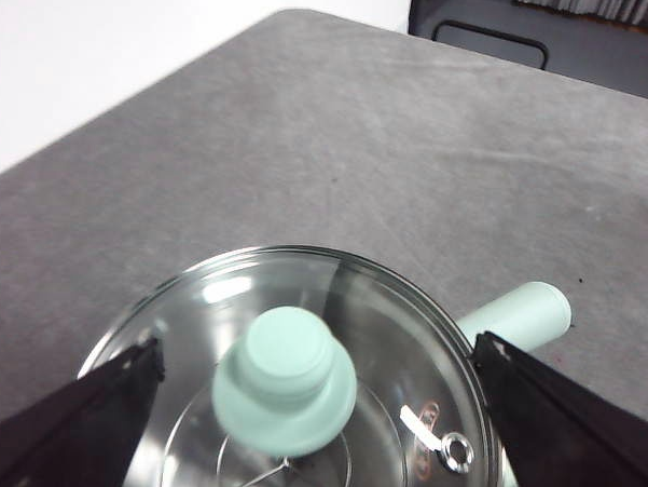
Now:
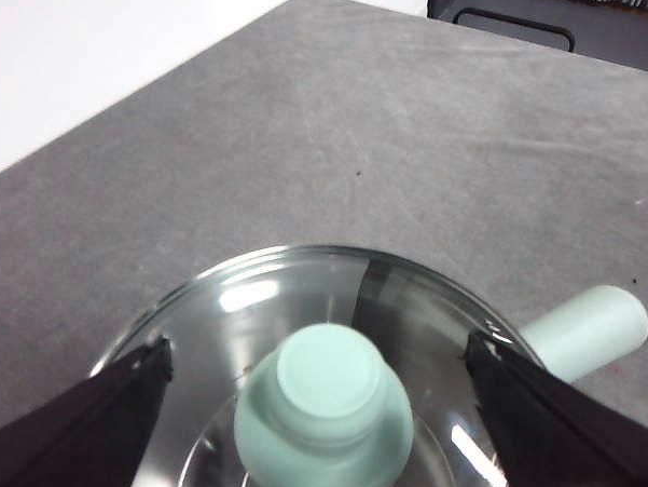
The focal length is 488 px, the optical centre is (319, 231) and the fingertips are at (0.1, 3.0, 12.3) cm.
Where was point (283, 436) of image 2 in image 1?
[251, 395]
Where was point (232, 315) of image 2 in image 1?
[214, 306]
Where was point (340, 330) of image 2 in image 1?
[296, 311]
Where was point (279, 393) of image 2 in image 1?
[248, 361]
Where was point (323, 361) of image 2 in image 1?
[283, 335]
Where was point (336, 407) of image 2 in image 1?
[292, 369]
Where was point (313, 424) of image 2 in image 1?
[274, 382]
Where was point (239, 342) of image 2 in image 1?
[220, 330]
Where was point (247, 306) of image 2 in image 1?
[227, 298]
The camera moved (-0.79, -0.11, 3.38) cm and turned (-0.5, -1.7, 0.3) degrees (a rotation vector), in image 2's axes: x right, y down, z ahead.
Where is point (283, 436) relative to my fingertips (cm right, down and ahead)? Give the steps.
Match in image 1: (251, 395)
Lens distortion: small
Corrected for the turn = (251, 395) rotated by (0.5, 1.7, -0.3) degrees = (267, 390)
Shift in y = 390 - 436 = -46 px
Pixels from centre = 390 - 231 = 159 px
Depth = (focal length * move down - pixels from centre * move ahead) / shift = (488 * (-0.11) - 159 * 3.38) / (-46) = (-53.68 - 537.42) / (-46) = -591.1 / (-46) = 12.8 cm
Right of the camera = (x - centre x) * depth / focal length = (283 - 319) * 12.8 / 488 = -0.9 cm
Down from the camera = (y - centre y) * depth / focal length = (436 - 231) * 12.8 / 488 = 5.4 cm
Offset = (right, down, depth) - fingertips = (-0.9, 5.4, 12.8) - (0.1, 3.0, 12.3) = (-1.0, 2.4, 0.5) cm
Between the fingers? no
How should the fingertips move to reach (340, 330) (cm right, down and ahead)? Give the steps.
Match in image 1: (296, 311)
Lens distortion: small
Corrected for the turn = (296, 311) rotated by (0.5, 1.7, -0.3) degrees = (311, 307)
Shift in x = 311 - 340 = -29 px
Pixels from centre = 311 - 319 = -8 px
Depth = (focal length * move right - pixels from centre * move ahead) / shift = (488 * (-0.79) - (-8) * 3.38) / (-29) = (-385.52 - (-27.04)) / (-29) = -358.48 / (-29) = 12.4 cm
Right of the camera = (x - centre x) * depth / focal length = (340 - 319) * 12.4 / 488 = 0.5 cm
Down from the camera = (y - centre y) * depth / focal length = (330 - 231) * 12.4 / 488 = 2.5 cm
Offset = (right, down, depth) - fingertips = (0.5, 2.5, 12.4) - (0.1, 3.0, 12.3) = (0.4, -0.5, 0.1) cm
Between the fingers? yes
